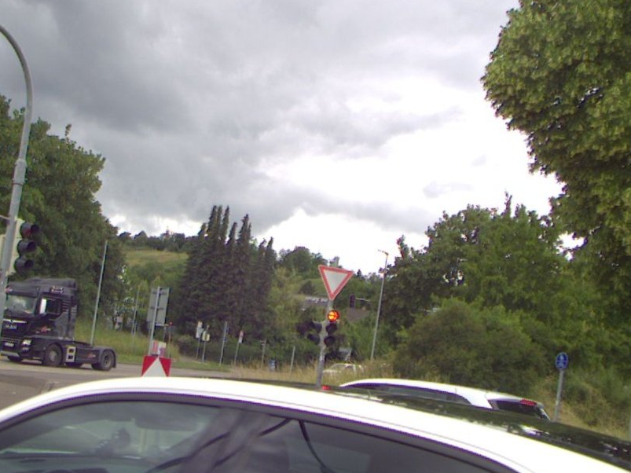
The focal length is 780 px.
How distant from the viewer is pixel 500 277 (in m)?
34.5

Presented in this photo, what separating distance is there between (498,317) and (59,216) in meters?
39.4

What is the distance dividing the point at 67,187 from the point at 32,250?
49491 mm

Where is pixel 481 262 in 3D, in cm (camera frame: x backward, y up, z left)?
(-3867, -127, -774)

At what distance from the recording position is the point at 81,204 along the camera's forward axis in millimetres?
61095

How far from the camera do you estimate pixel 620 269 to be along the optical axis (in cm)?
1289

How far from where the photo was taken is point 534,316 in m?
34.6

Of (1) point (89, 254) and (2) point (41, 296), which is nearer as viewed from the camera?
(2) point (41, 296)

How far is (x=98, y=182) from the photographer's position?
60.4 meters

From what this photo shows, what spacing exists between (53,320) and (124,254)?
132 feet

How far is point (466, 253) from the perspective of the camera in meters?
44.9

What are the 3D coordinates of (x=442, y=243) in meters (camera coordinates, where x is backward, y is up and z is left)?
(-47.26, -0.51, -7.22)

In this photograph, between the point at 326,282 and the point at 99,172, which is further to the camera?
the point at 99,172

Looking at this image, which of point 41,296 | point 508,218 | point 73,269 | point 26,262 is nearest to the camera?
point 26,262

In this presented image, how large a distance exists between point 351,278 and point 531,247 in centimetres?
1945

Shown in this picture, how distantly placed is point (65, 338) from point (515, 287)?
63.8ft

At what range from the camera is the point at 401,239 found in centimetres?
4600

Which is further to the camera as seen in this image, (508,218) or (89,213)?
(89,213)

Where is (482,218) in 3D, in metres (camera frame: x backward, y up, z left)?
(-47.72, 0.86, -9.53)

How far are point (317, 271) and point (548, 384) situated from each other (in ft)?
51.1

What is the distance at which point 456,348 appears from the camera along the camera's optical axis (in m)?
27.2

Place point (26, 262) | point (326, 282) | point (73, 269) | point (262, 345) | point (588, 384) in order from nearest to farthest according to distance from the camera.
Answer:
point (26, 262)
point (326, 282)
point (588, 384)
point (73, 269)
point (262, 345)

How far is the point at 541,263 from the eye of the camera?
35984 mm
